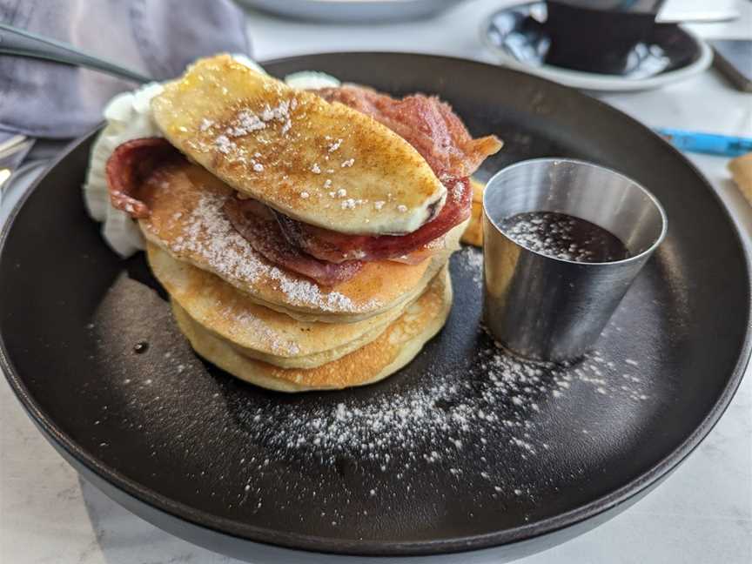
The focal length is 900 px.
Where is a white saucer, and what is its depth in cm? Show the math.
Pixel: (593, 77)
Opposite edges: (483, 43), (704, 70)
Apparent size = √((704 − 483)² + (70 − 43)²) = 223 px
Real size ≈ 12.2 cm
Depth = focal length × real size ÷ apparent size = 900 × 12.2 ÷ 223 = 49.2 cm
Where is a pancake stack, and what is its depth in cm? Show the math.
Pixel: (298, 223)
Opposite edges: (120, 146), (451, 292)
Apparent size = √((451 − 120)² + (292 − 146)²) = 362 px
Real size ≈ 13.0 cm
Depth = focal length × real size ÷ apparent size = 900 × 13.0 ÷ 362 = 32.3 cm
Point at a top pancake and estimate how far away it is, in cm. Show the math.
Pixel: (251, 271)
Opposite edges: (146, 204), (410, 300)
Apparent size = √((410 − 146)² + (300 − 204)²) = 281 px
Real size ≈ 10.1 cm
Depth = focal length × real size ÷ apparent size = 900 × 10.1 ÷ 281 = 32.3 cm
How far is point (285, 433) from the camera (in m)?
0.312
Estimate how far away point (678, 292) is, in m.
0.356
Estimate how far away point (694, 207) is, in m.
0.375
